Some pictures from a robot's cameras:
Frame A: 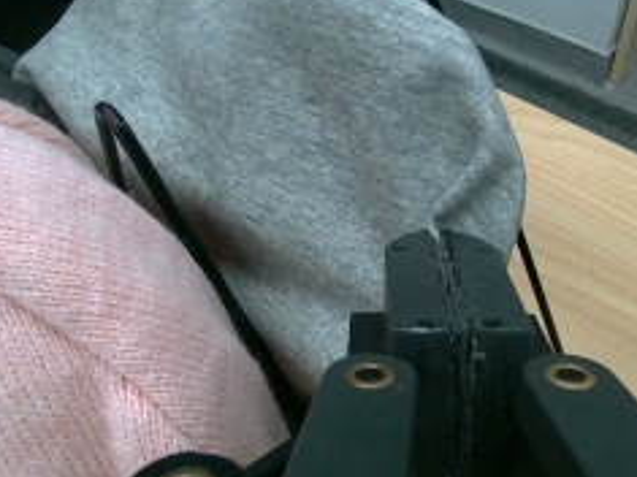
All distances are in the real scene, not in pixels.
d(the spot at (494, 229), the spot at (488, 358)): 65 millimeters
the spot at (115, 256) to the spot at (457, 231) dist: 69 millimeters
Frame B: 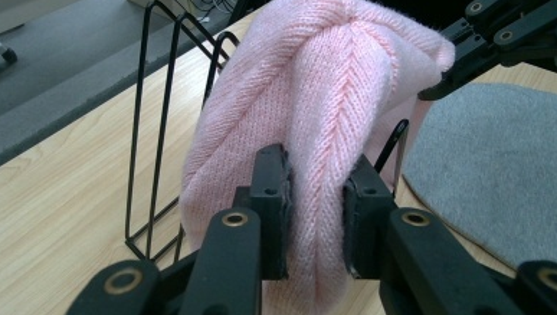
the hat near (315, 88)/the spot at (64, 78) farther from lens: the spot at (64, 78)
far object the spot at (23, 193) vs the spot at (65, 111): the spot at (65, 111)
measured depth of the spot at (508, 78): 402 millimeters
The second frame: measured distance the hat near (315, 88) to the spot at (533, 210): 299 millimeters
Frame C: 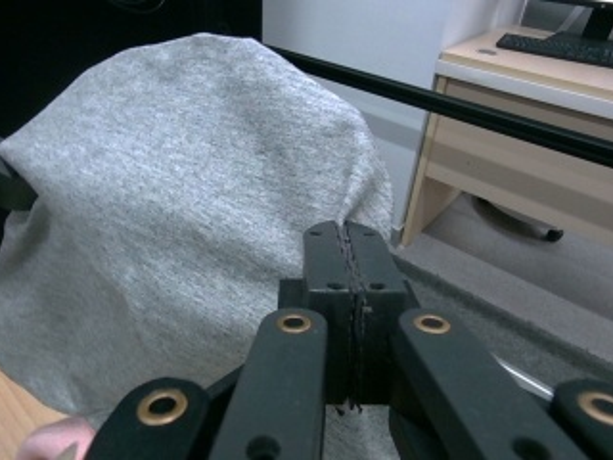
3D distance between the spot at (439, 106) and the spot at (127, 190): 935 millimeters
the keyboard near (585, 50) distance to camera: 1220 millimeters
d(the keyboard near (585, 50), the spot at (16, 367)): 1521 millimeters
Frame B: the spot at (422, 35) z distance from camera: 129 millimeters
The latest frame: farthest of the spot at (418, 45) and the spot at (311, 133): the spot at (418, 45)
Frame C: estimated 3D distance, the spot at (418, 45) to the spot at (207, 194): 1251 millimeters
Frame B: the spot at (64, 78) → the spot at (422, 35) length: 1588 millimeters
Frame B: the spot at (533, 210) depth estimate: 283 millimeters
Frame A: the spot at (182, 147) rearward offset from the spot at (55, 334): 77 millimeters
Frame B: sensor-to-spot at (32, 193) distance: 304 millimeters
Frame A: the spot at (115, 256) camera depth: 109 millimeters
